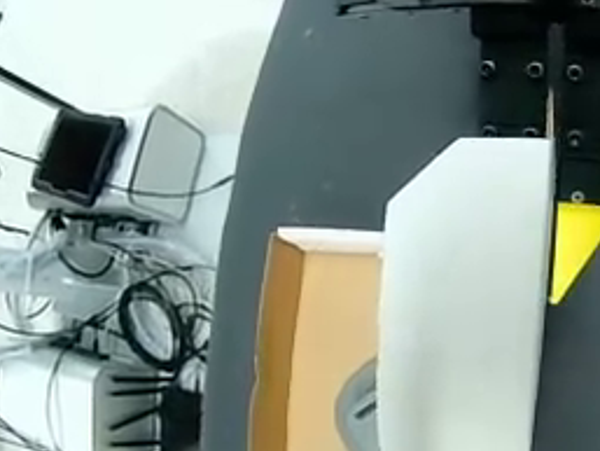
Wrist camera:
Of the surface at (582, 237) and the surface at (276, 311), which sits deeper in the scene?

surface at (276, 311)

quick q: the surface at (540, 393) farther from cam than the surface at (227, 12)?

No.

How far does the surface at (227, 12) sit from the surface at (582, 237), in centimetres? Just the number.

146.3

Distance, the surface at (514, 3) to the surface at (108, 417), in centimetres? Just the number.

106.1

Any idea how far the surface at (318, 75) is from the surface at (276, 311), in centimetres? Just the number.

16.1

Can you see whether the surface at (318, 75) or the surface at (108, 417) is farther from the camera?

surface at (108, 417)

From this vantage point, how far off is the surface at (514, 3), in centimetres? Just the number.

11.9

